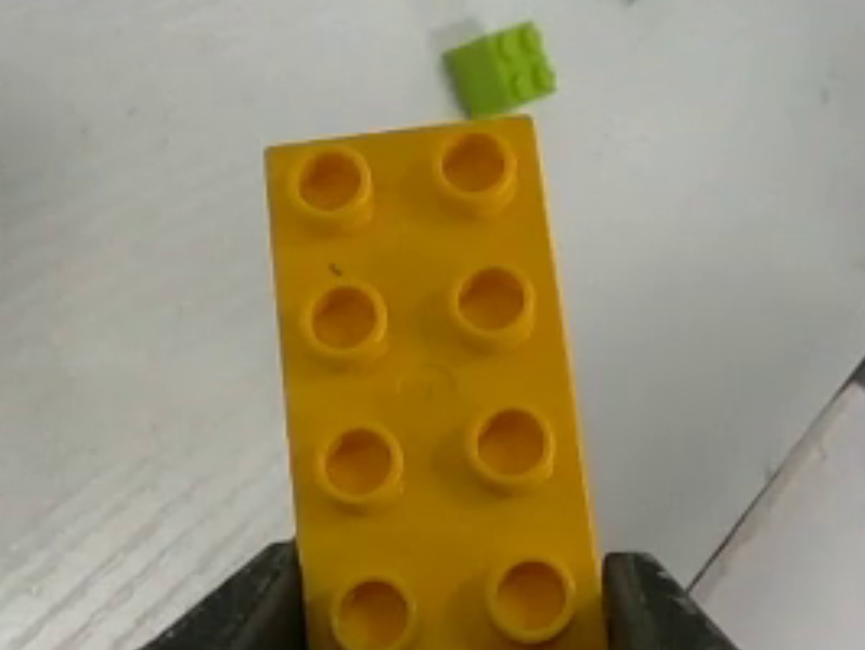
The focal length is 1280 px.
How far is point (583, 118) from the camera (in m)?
0.295
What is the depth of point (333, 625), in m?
0.129
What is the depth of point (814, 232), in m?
0.371
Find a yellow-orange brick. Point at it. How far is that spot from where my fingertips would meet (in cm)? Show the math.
Where the fingertips would meet: pixel (480, 576), depth ≈ 14.9 cm
Yellow-orange brick: pixel (440, 476), depth ≈ 13.4 cm
Forward = object depth − fingertip depth = 13.4 − 14.9 = -1.5 cm
Right of the fingertips ≈ -0.4 cm
Down from the fingertips ≈ -1.2 cm
Total distance = √(forward² + right² + down²) = √((-1.5)² + (-0.4)² + (-1.2)²) = 2.0 cm
